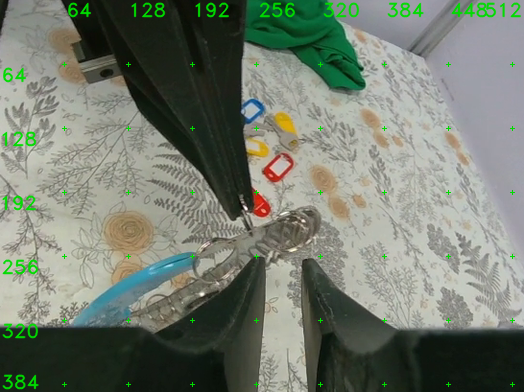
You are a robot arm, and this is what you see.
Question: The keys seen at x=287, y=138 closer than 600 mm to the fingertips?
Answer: yep

